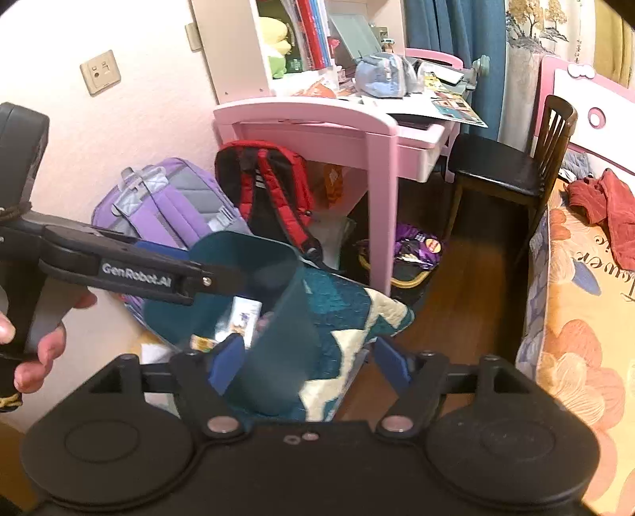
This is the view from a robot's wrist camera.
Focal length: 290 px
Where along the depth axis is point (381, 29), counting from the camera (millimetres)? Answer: 1103 millimetres
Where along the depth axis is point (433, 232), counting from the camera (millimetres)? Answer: 1361 millimetres
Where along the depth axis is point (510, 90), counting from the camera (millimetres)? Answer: 1023 millimetres
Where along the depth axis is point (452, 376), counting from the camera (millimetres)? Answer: 84 millimetres
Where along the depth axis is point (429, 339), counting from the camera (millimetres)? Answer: 997 millimetres
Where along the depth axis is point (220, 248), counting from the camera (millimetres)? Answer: 524 millimetres
